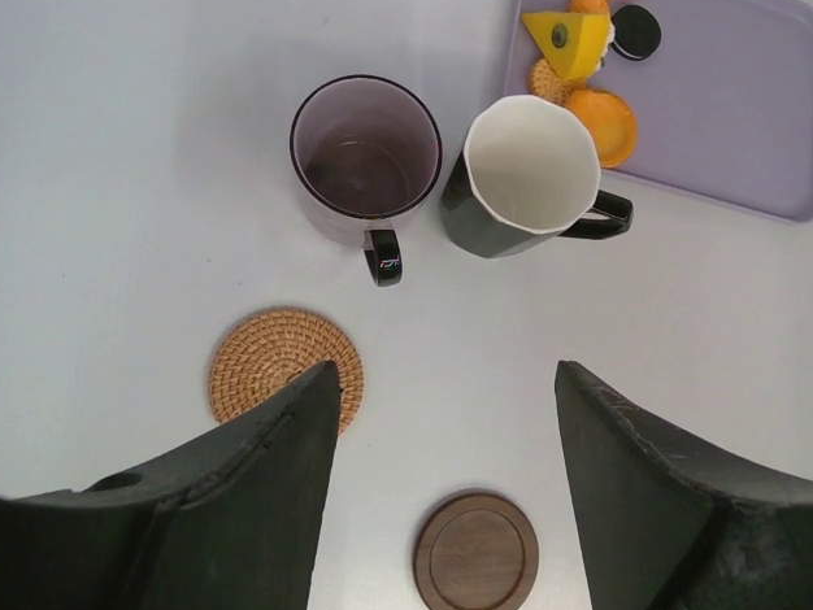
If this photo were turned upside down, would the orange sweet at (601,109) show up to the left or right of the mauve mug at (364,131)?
left
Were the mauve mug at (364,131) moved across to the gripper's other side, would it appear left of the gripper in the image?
no
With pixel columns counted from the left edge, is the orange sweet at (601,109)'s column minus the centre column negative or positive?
positive
